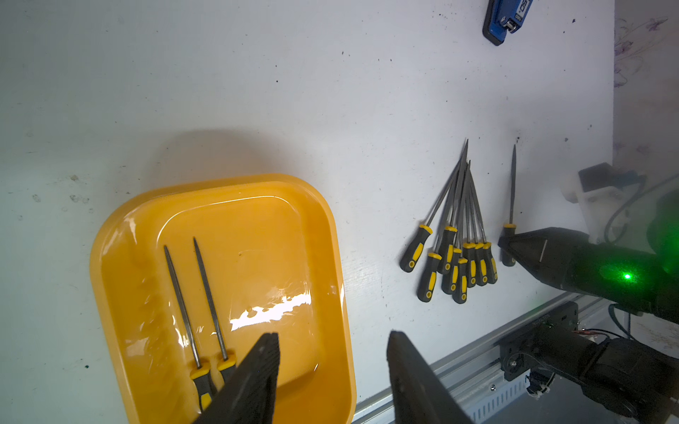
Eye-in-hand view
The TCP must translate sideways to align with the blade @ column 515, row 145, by 0.282 metres right.
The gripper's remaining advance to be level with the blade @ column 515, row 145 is 0.312 metres.
